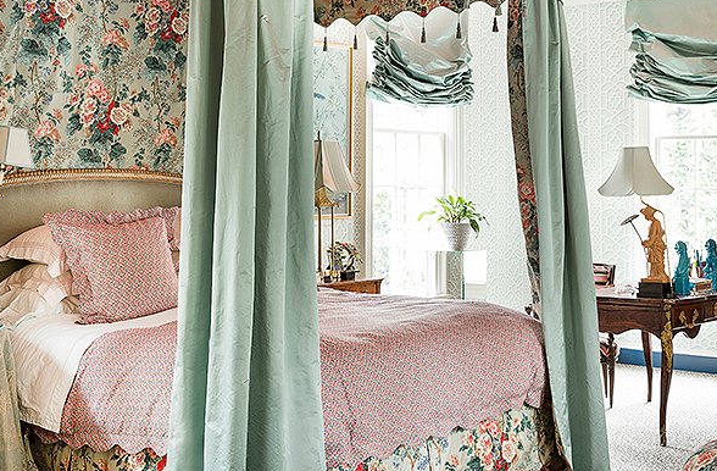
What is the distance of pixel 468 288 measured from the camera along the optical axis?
842 cm

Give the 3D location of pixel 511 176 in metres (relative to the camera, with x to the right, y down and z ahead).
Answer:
(1.13, -0.44, 8.40)

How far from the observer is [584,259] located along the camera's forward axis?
4.94 meters

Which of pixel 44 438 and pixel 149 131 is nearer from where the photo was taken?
pixel 44 438

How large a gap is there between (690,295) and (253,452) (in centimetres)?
315

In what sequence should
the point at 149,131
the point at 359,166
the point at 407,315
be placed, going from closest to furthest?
the point at 407,315, the point at 149,131, the point at 359,166

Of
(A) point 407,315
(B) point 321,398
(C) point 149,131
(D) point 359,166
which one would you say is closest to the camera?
(B) point 321,398

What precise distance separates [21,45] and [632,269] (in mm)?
4828

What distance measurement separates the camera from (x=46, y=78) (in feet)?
16.8

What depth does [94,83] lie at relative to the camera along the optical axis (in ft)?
17.5

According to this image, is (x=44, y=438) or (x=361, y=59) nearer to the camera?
(x=44, y=438)

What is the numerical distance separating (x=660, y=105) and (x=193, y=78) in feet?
17.0

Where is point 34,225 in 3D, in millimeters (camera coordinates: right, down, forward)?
(-1519, -47, 5174)

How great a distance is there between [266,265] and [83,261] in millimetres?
1459

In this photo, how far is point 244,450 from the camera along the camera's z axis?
3509 millimetres

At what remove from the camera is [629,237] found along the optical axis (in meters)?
8.19

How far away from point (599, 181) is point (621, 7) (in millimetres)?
1261

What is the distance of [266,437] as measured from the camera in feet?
11.7

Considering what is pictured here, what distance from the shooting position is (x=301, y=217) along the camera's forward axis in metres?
3.72

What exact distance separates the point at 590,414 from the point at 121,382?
2.08 metres

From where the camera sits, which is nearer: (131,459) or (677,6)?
(131,459)

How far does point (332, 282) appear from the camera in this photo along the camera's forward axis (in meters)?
6.37

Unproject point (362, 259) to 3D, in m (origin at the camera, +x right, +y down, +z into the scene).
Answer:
(0.03, 0.15, 7.33)
